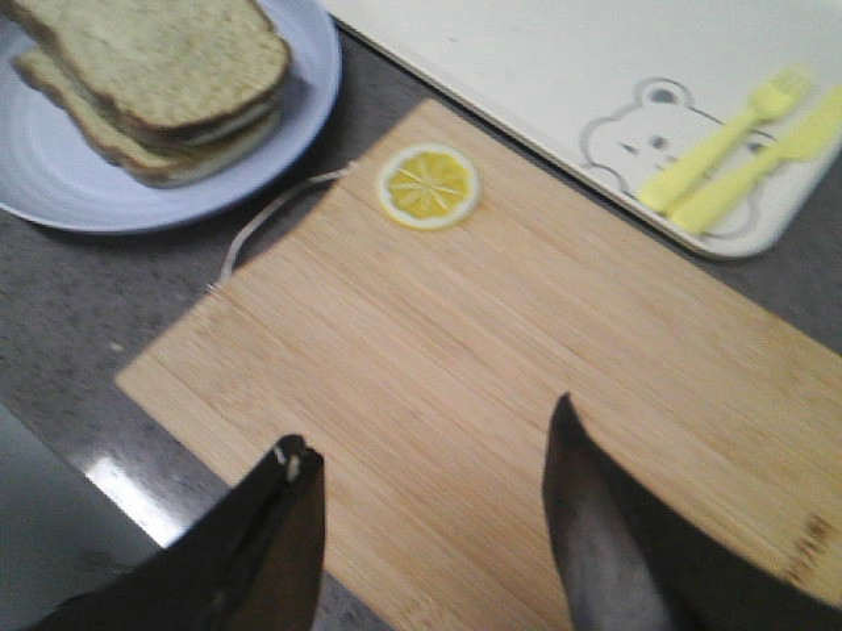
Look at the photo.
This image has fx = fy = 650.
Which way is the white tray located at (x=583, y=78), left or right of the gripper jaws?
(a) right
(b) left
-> a
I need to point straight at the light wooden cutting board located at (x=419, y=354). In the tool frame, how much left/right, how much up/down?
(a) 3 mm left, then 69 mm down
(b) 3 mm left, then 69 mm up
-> a
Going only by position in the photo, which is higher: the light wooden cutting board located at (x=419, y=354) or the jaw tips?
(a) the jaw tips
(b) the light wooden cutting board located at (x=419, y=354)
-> b
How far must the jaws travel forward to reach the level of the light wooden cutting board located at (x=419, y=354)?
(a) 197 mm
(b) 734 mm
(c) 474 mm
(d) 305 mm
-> a
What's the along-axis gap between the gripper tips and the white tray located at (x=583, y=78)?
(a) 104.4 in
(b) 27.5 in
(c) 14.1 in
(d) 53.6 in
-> c
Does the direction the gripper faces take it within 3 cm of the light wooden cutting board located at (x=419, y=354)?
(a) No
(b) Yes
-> a
